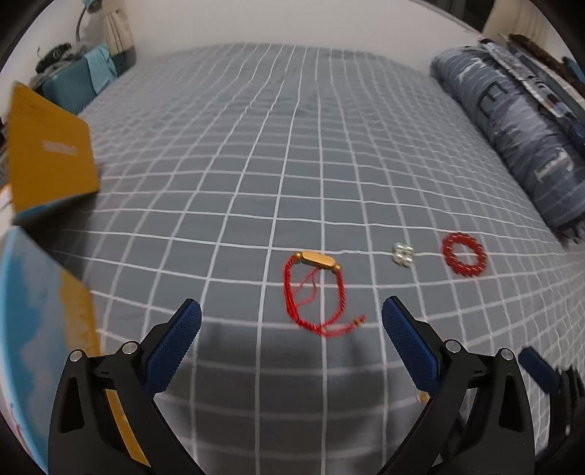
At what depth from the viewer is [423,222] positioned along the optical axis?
0.250 metres

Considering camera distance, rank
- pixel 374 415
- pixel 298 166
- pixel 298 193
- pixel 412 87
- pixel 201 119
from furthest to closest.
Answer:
pixel 412 87
pixel 201 119
pixel 298 166
pixel 298 193
pixel 374 415

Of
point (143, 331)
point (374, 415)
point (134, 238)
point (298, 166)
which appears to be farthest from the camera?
point (298, 166)

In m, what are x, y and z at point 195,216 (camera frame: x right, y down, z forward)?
(-0.104, -0.025, 0.228)

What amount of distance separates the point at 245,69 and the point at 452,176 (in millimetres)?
665

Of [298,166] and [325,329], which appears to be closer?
[325,329]

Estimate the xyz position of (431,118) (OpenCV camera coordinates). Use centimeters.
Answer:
(41.9, -35.9, 49.8)

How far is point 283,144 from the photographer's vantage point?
0.325 meters

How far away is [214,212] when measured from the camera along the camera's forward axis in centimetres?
23.3

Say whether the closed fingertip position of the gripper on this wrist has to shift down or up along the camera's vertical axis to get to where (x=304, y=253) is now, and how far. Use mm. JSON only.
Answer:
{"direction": "up", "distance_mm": 23}

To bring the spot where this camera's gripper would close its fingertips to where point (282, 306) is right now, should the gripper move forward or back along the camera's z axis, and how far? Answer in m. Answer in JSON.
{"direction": "forward", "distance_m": 0.048}

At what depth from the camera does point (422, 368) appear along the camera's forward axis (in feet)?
0.210

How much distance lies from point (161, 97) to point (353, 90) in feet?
1.797

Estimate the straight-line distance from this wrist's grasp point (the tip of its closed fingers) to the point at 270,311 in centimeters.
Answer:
5.3

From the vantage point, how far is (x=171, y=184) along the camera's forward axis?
25.7 cm

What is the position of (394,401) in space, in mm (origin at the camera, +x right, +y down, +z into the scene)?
(84, 131, 134)

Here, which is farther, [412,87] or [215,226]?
[412,87]

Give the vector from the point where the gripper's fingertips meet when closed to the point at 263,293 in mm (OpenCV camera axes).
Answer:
(-23, 10, 54)

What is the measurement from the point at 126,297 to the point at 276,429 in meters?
0.173

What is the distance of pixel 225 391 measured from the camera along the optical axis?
0.135 meters

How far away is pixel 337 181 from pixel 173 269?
0.220 metres

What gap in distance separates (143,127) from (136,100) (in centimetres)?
25.6

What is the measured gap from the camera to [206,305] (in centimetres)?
17.3

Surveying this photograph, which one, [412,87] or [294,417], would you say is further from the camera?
[412,87]

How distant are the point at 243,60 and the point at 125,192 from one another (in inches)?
25.80

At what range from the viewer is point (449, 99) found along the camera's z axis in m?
0.598

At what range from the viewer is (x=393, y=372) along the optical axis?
0.147 m
